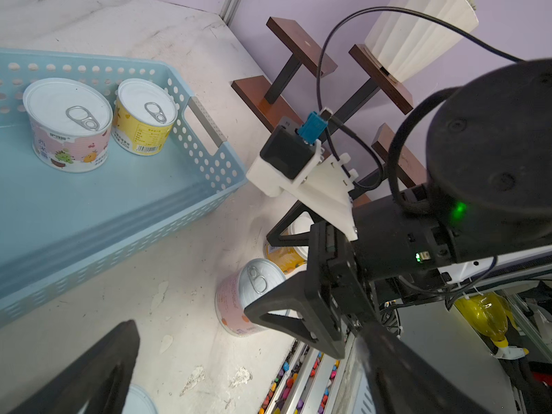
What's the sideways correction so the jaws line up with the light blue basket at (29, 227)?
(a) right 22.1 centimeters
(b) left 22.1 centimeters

(b)

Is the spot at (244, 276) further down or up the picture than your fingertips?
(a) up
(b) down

(a)

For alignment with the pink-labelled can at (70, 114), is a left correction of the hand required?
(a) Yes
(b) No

(a)

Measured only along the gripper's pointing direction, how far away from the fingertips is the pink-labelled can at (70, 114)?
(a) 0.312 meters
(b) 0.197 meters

(b)

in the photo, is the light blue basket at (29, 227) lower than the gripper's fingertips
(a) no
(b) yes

(a)

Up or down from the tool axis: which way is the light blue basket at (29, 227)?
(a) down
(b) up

(a)

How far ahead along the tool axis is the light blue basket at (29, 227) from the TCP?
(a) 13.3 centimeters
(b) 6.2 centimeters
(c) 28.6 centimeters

(a)

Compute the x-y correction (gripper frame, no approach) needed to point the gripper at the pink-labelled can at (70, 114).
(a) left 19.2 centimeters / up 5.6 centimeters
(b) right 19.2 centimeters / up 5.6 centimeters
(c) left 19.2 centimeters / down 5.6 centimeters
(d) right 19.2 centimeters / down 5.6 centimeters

(a)

